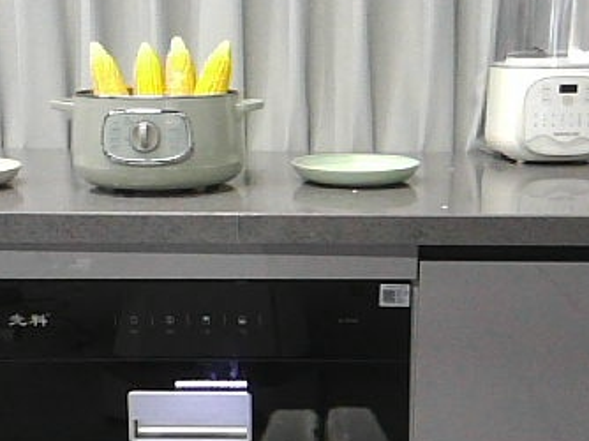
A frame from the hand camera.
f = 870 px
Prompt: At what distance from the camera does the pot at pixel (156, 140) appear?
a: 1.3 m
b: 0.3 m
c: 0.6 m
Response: a

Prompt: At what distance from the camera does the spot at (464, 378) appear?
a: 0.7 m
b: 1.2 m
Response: b

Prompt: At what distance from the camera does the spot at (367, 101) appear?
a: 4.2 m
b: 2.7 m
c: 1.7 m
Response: c

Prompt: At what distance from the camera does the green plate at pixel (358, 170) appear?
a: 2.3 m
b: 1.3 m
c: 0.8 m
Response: b

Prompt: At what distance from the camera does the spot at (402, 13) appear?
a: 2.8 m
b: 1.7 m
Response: b

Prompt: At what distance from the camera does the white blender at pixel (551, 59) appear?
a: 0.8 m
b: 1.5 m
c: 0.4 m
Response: b

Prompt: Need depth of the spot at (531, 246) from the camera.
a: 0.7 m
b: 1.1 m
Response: b

